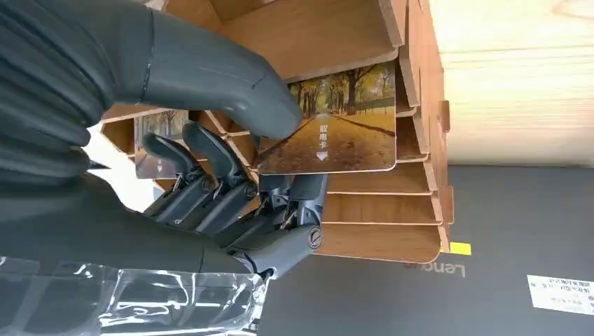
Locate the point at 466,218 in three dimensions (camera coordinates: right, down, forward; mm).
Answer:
(184, 52, 328)

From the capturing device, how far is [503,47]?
201mm

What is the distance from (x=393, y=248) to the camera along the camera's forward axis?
0.208 m

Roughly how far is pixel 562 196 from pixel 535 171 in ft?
0.116

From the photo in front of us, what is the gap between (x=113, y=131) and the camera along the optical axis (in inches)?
8.32

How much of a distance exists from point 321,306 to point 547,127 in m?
0.277

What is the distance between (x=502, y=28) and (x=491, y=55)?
23 mm

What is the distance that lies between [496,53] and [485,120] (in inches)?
3.39

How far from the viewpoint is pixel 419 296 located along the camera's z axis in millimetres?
299

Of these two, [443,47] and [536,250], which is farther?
[536,250]

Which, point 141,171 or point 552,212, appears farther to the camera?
point 552,212

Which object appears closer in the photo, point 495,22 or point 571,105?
point 495,22

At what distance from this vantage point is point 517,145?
30.7 centimetres

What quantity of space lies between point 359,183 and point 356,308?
0.186 meters

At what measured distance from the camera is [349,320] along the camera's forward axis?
304 millimetres

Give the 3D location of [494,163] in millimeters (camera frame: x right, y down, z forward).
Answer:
(226, -9, 345)

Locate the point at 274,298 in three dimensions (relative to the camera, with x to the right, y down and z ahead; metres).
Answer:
(-0.025, 0.141, 0.333)

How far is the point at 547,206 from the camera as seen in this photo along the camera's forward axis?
0.310 meters

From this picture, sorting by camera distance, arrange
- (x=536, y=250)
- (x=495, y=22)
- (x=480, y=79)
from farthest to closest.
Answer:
(x=536, y=250) > (x=480, y=79) > (x=495, y=22)

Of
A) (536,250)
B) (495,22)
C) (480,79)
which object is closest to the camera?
(495,22)

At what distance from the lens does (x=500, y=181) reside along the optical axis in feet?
1.110

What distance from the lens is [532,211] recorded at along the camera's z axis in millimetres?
312

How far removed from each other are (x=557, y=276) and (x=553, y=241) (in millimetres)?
34
